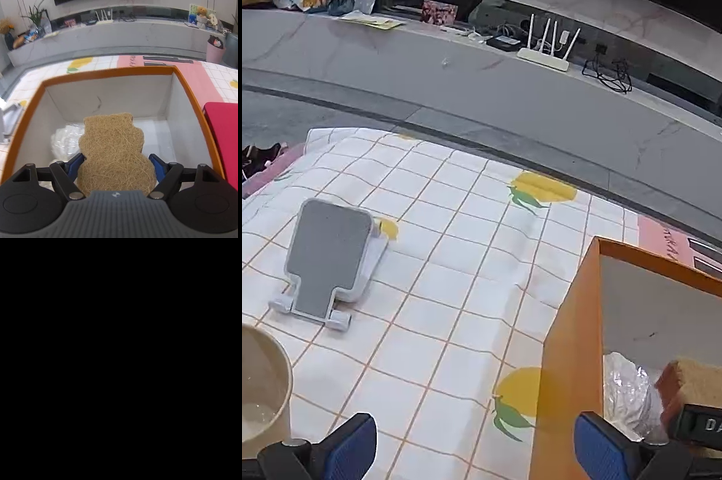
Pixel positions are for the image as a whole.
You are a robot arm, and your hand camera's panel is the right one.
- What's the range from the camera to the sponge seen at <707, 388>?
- 26.8 centimeters
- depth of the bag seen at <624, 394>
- 28.1 centimeters
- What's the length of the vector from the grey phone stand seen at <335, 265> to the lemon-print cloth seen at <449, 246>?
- 13.6 centimeters
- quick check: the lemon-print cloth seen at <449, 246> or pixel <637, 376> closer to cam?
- pixel <637, 376>
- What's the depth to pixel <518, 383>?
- 34.2 centimeters
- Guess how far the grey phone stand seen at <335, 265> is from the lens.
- 34.4 centimeters
